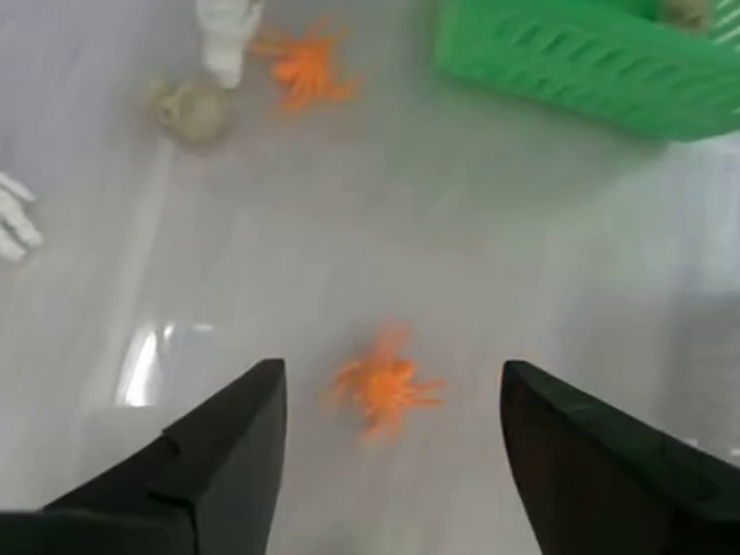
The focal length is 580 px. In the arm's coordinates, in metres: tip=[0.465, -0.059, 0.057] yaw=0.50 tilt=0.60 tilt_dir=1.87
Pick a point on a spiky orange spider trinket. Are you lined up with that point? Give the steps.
Spiky orange spider trinket: pixel (385, 386)
Spot straight below the gripper: (364, 405)
Error right in the image ≈ 0.006 m
Error up in the image ≈ 0.005 m
Image right, in the arm's axes = (cos(yaw), sin(yaw)) = (cos(0.50), sin(0.50)) = (0.878, 0.479)
Image up, in the arm's axes = (-sin(yaw), cos(yaw)) = (-0.479, 0.878)
Move = error right × image right + error up × image up = 0.006 × (0.878, 0.479) + 0.005 × (-0.479, 0.878) = (0.003, 0.007) m
New position = tip + move = (0.465, -0.059) + (0.003, 0.007) = (0.468, -0.052) m
Length of the move = √(0.003² + 0.007²) = 0.008 m
Lined up (within 0.02 m)? 0.008 < 0.02, so yes
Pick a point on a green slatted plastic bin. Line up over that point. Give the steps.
Green slatted plastic bin: pixel (641, 50)
Spot straight below the gripper: (364, 405)
Error right in the image ≈ 0.058 m
Error up in the image ≈ 0.080 m
Image right, in the arm's axes = (cos(yaw), sin(yaw)) = (cos(0.50), sin(0.50)) = (0.878, 0.479)
Image up, in the arm's axes = (-sin(yaw), cos(yaw)) = (-0.479, 0.878)
Move = error right × image right + error up × image up = 0.058 × (0.878, 0.479) + 0.080 × (-0.479, 0.878) = (0.013, 0.098) m
New position = tip + move = (0.465, -0.059) + (0.013, 0.098) = (0.478, 0.039) m
Length of the move = √(0.013² + 0.098²) = 0.099 m
Lined up already (within 0.02 m)? 0.099 ≥ 0.02, so no
